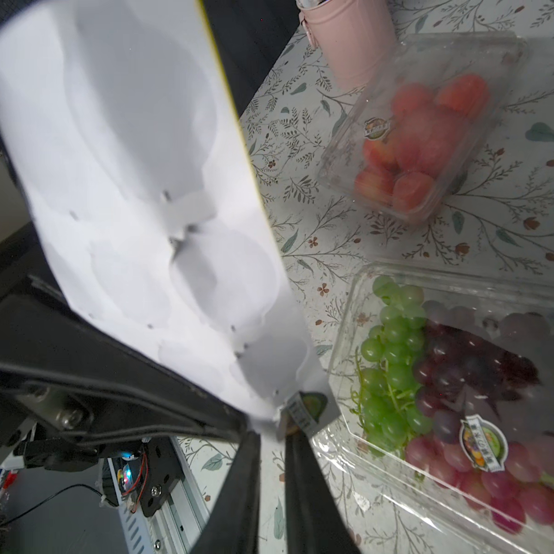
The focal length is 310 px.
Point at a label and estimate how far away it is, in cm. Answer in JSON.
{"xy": [483, 441], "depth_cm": 16.2}
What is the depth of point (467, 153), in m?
0.26
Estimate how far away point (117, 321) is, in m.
0.08
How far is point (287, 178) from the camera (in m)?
0.46
